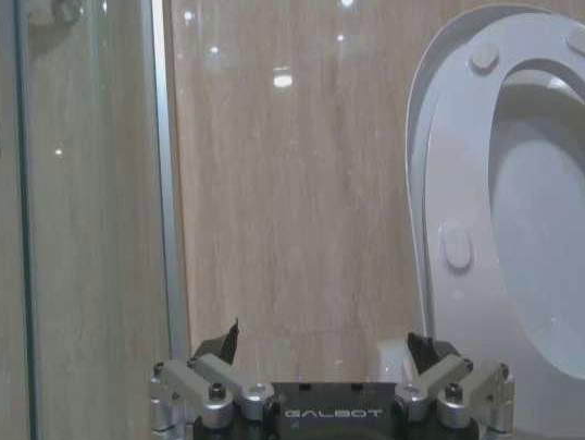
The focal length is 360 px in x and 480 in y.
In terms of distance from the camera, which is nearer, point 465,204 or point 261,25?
point 465,204

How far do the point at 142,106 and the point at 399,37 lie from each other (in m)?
0.544

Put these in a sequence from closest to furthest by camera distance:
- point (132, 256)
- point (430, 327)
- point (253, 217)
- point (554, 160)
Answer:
point (430, 327), point (554, 160), point (132, 256), point (253, 217)

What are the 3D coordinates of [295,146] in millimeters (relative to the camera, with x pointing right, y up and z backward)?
(6, 115, -748)

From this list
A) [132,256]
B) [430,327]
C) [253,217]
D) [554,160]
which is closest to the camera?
[430,327]

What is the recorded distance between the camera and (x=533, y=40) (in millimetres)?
486

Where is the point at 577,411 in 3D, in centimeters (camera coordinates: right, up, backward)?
(34.2, -17.1, -39.9)

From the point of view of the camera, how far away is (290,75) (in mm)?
767

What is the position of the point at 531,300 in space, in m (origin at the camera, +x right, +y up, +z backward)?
(0.329, -0.083, -0.467)

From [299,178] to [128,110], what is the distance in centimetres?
32.5

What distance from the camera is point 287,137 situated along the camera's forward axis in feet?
2.463

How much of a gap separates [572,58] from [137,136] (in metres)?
0.687

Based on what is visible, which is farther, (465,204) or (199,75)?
(199,75)

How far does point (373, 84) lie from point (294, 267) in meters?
0.343

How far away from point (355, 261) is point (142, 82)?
484 millimetres

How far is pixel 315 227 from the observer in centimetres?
72.8

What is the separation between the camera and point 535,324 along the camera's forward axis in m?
0.460

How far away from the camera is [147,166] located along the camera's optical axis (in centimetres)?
66.6

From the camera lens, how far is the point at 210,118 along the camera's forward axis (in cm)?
75.6

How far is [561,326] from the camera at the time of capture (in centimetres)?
45.9

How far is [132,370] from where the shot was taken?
58.5cm

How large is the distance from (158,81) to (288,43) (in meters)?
0.275

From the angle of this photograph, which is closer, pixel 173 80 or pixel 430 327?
pixel 430 327
